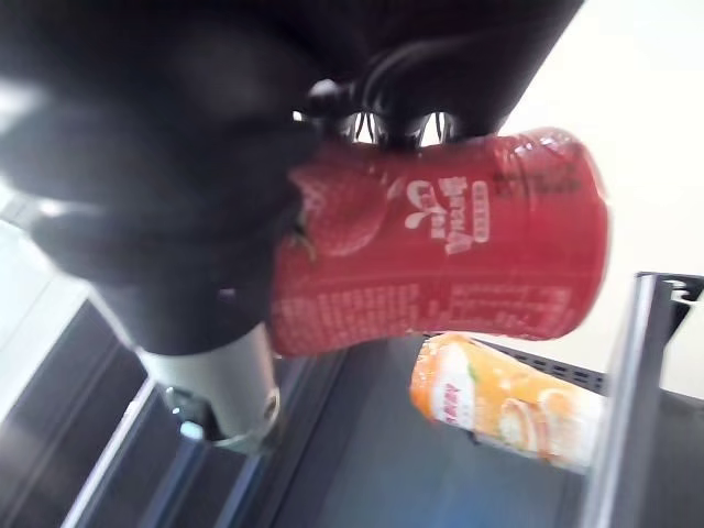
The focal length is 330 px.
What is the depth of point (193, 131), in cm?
4.2
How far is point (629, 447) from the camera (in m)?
0.168
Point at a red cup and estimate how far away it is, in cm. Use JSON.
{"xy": [477, 235], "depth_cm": 7.4}
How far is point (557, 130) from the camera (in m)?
0.079
